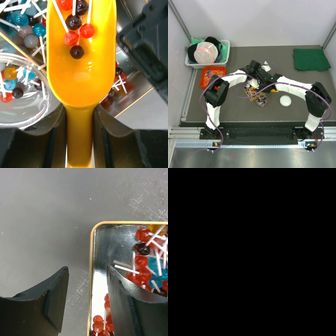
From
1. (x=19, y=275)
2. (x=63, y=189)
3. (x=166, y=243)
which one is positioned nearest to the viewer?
(x=166, y=243)

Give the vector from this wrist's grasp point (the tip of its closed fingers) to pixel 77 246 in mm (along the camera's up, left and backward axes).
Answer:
(26, 11, -18)

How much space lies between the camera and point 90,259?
6.59 inches

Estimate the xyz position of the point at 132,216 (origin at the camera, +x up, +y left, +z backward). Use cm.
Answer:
(4.0, -5.4, -15.1)

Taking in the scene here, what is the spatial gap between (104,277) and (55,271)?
6.2 centimetres

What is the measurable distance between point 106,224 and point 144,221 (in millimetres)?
42

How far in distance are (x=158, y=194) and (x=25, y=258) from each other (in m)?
0.176

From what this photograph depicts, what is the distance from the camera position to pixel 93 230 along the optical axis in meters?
0.159

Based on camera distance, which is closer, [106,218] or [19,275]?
[106,218]

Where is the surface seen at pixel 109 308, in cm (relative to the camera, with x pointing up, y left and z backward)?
(-6.8, -3.1, -16.5)

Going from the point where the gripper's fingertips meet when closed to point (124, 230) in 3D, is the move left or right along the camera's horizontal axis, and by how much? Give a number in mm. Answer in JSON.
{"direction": "right", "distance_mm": 43}

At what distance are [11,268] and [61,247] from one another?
79mm

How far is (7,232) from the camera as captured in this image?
17.7 cm

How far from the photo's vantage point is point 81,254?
169 mm

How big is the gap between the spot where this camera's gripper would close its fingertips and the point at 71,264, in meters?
0.031

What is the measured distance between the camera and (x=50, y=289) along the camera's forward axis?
0.085 meters

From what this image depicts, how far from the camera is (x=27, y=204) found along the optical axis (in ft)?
0.545

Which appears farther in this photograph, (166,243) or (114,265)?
(114,265)

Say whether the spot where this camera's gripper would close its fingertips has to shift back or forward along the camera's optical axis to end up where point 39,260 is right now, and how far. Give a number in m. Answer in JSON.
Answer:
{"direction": "forward", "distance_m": 0.030}

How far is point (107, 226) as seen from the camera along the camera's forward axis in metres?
0.157

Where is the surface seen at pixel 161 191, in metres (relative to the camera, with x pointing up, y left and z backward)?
(0.064, -0.082, -0.142)

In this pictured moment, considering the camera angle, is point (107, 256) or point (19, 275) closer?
point (107, 256)

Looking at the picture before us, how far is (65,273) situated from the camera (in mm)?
129

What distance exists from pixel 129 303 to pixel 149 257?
0.099 meters

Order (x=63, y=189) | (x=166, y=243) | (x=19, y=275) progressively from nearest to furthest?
(x=166, y=243) < (x=63, y=189) < (x=19, y=275)

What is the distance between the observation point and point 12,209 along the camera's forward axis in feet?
0.557
